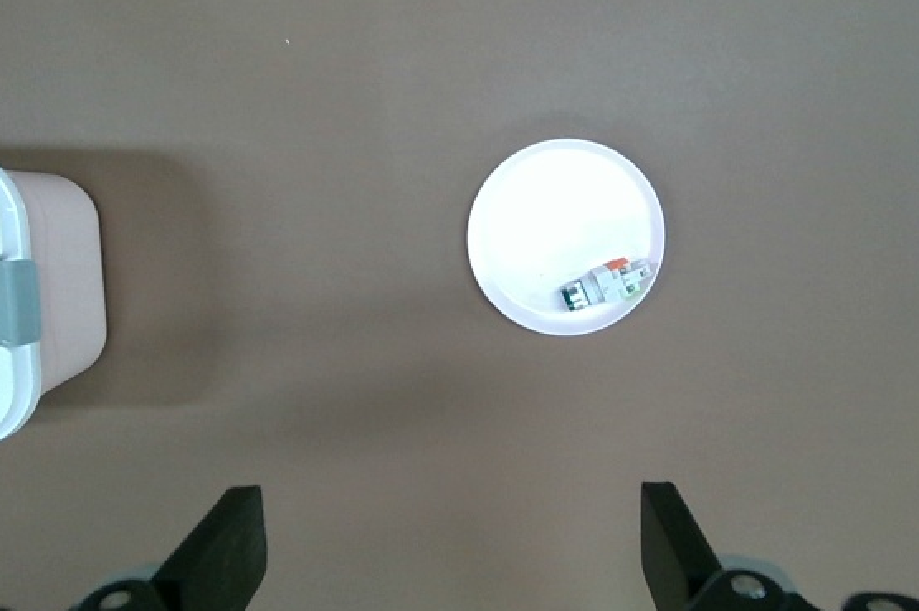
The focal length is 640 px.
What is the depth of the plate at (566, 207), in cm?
60.1
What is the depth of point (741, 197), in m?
0.608
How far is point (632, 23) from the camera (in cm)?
59.1
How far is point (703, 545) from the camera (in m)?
0.118
